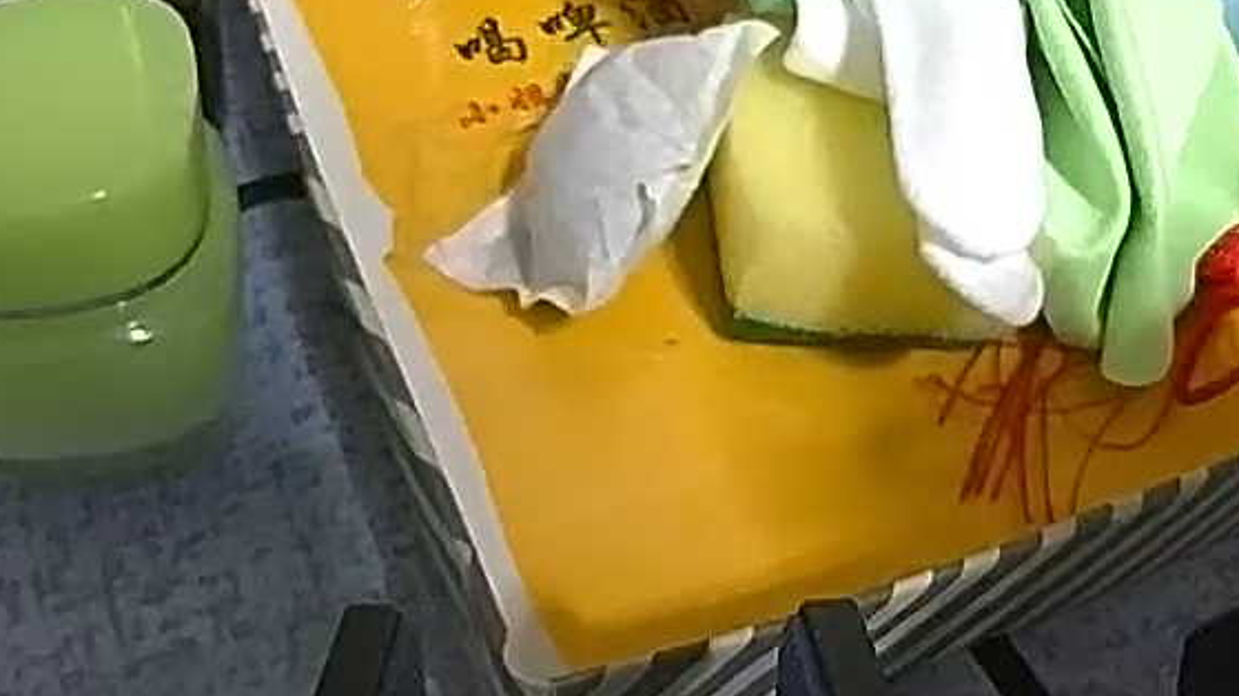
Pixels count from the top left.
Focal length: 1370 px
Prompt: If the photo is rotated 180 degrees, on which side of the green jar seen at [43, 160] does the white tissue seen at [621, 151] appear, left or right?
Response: left

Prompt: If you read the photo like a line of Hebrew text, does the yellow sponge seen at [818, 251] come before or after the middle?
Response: before

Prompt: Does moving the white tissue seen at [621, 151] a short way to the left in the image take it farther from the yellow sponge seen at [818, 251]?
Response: yes

